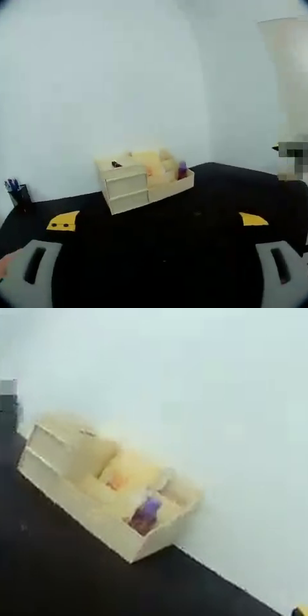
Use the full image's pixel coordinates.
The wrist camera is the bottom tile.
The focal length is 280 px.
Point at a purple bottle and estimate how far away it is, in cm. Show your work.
Location: (146, 513)
Edges: (136, 530), (158, 498)
Size in the image = √((158 − 136)² + (530 − 498)²) = 39 px
Physical size ≈ 6.8 cm
Depth = focal length × physical size ÷ size in the image = 280 × 6.8 ÷ 39 = 48.8 cm
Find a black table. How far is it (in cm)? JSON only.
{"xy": [47, 604], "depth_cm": 27.2}
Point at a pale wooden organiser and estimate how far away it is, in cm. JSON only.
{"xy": [100, 486], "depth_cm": 57.6}
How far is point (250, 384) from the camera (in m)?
0.568
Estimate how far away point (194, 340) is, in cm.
63.0
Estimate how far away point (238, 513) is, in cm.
58.0
